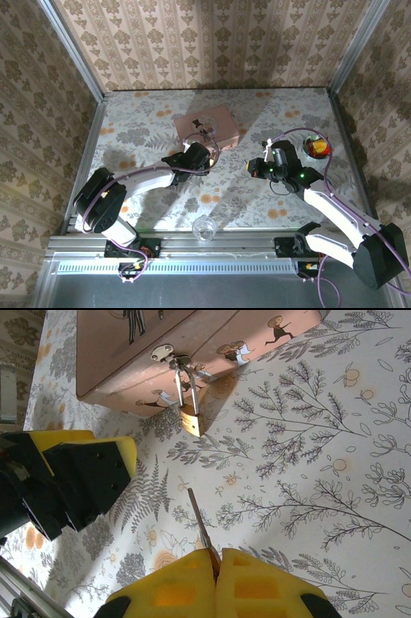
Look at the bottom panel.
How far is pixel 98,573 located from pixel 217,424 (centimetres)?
25.8 cm.
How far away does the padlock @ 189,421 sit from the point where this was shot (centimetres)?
27.5 cm.
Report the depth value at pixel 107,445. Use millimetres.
213 mm.
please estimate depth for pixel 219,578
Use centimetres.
7.1 cm.
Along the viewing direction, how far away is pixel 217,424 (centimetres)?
27.8 cm.
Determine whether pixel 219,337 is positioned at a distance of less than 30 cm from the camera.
Yes.
